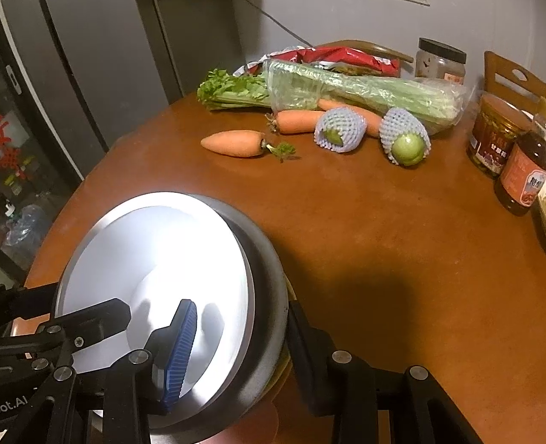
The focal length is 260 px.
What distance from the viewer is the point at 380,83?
298 mm

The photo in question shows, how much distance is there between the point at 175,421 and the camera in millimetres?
67

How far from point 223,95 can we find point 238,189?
188 mm

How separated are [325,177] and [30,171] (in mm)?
1747

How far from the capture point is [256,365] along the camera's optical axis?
3.50 inches

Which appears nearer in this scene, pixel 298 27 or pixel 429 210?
pixel 429 210

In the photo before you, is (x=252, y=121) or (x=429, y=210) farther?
(x=252, y=121)

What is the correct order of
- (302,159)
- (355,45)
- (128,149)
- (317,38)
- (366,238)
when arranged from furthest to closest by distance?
1. (317,38)
2. (355,45)
3. (128,149)
4. (302,159)
5. (366,238)

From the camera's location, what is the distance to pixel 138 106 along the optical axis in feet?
2.597

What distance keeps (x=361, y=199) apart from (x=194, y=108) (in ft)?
1.147

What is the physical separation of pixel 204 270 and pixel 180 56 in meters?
0.906

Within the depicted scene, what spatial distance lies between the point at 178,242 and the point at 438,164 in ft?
1.071

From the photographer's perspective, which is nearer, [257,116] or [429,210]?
[429,210]

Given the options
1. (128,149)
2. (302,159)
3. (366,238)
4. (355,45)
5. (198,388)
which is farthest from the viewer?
(355,45)

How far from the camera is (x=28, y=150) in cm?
102.8

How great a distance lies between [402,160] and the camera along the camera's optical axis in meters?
0.272

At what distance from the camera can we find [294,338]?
3.66 inches

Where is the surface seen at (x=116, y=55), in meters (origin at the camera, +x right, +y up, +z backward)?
(-0.498, 0.573, -0.631)

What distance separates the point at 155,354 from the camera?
0.072m

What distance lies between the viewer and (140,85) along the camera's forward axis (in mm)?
717

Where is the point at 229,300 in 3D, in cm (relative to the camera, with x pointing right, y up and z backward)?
(-1.5, -2.8, -9.0)

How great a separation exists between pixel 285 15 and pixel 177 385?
138.5 centimetres

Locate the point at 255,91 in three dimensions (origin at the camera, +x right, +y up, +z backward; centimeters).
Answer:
(-2.2, 19.3, -35.3)
